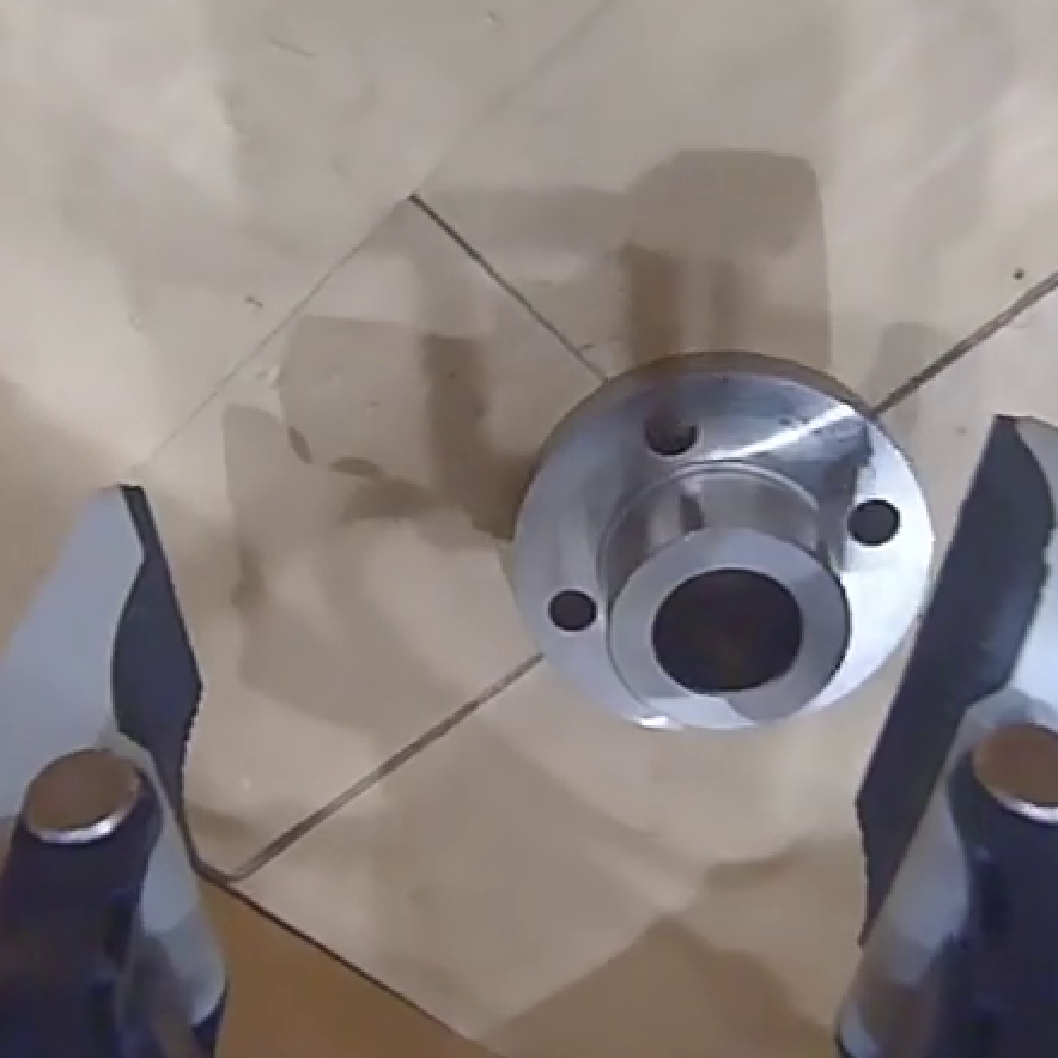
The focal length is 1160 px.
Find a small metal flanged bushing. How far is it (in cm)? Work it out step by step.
Location: (719, 544)
Edges: (721, 355), (721, 728)
Span in the image = 728 − 355 = 373 px
True span ≈ 4.7 cm
Distance from the camera = focal length × true span / span in the image = 1160 × 4.7 / 373 = 14.6 cm
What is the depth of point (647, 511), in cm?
14.4
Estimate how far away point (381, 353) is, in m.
0.144
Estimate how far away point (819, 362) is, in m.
0.145
